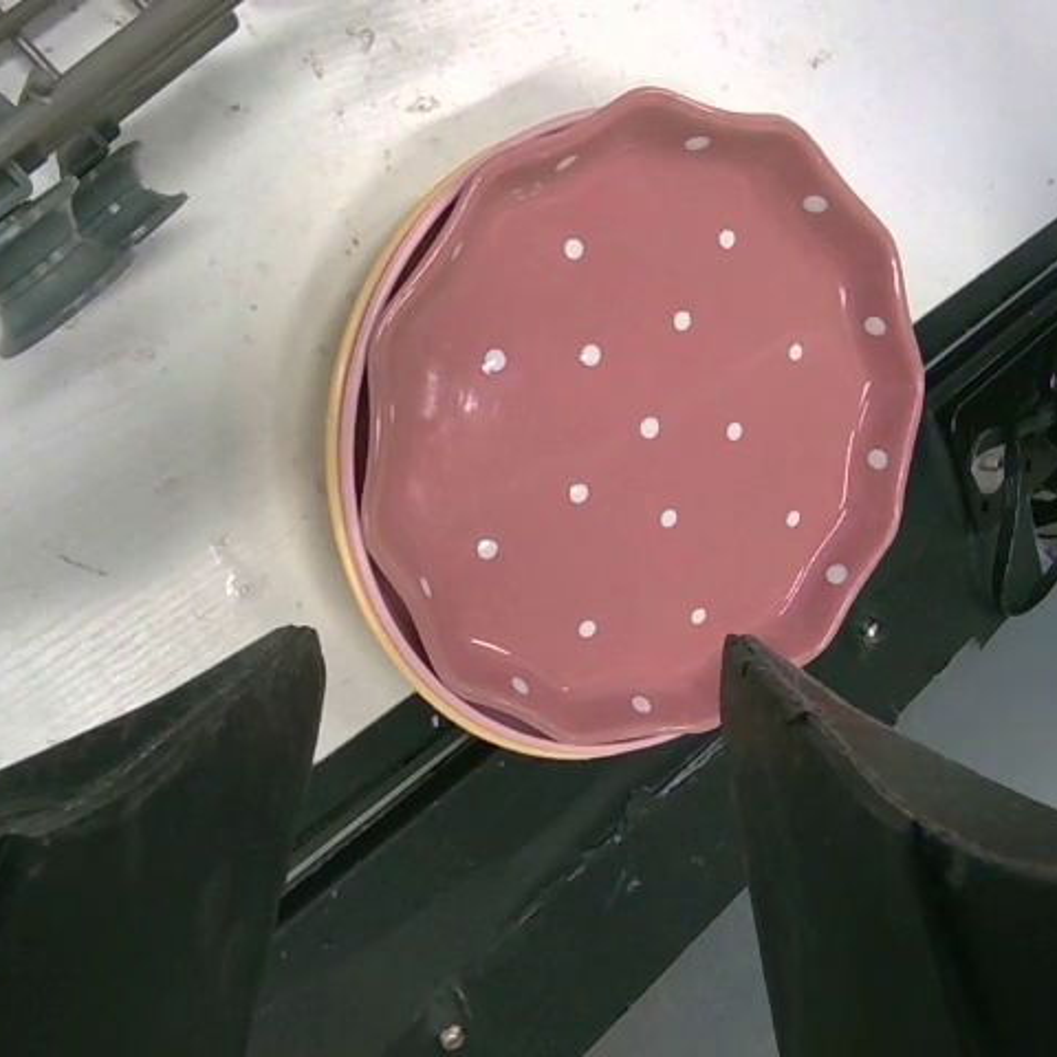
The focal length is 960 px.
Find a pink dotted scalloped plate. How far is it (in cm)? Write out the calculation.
Location: (644, 353)
Opposite edges: (571, 743), (701, 106)
Size in pixels = √((701 - 571)² + (743 - 106)²) = 650 px
True size ≈ 19.1 cm
Distance from the camera = focal length · true size / size in pixels = 960 · 19.1 / 650 = 28.2 cm
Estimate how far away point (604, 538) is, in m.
0.303
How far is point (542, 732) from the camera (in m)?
0.294
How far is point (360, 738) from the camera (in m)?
0.297
